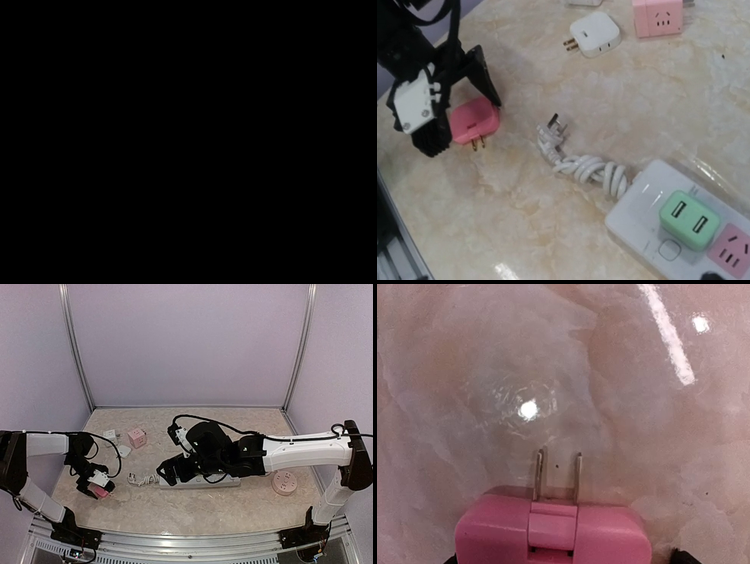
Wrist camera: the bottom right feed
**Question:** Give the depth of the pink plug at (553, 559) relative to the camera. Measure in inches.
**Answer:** 3.0

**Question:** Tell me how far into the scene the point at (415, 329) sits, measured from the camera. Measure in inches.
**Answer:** 3.3

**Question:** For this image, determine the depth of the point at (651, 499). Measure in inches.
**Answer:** 3.5

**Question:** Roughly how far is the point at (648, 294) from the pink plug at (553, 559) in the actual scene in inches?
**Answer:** 3.6

